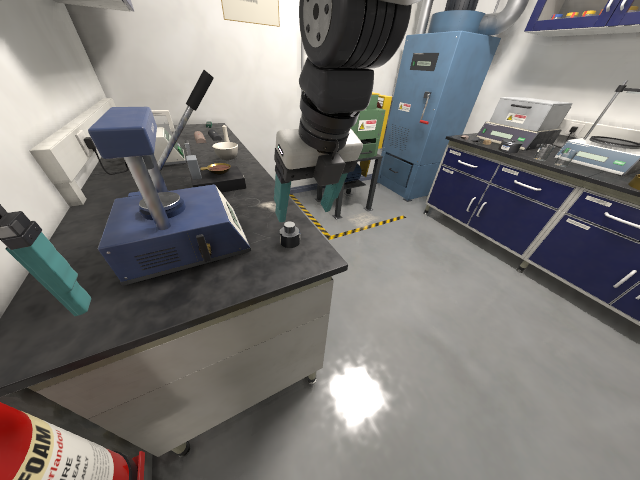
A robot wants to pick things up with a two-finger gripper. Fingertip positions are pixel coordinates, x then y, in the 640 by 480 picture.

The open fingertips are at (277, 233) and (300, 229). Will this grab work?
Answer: Yes

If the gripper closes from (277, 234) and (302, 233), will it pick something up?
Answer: Yes

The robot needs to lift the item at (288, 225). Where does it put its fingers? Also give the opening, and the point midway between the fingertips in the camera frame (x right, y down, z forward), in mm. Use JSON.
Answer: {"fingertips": [[277, 235], [302, 233]], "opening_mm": 73, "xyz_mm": [-88, -16, 673]}

